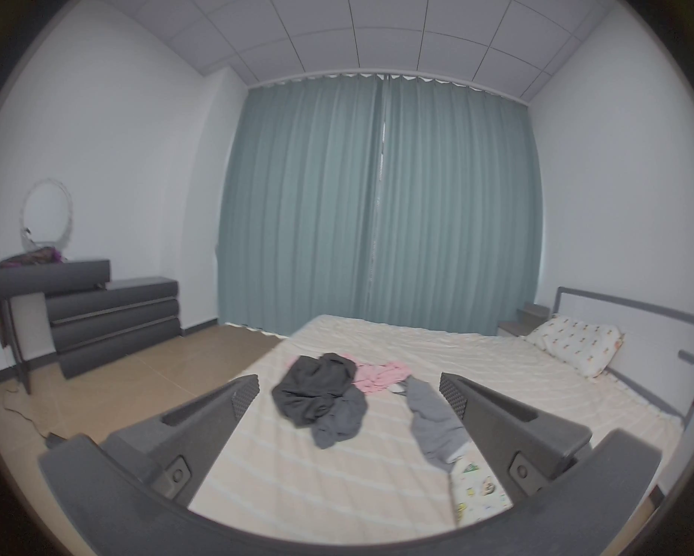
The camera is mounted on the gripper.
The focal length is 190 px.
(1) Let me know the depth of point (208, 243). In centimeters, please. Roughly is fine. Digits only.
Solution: 178
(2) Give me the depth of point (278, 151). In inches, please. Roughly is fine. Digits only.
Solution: 67
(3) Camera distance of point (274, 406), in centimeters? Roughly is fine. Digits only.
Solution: 48
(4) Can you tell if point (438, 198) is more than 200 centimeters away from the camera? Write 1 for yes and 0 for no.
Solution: 0
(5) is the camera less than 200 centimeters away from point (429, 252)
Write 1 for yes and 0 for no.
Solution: 1
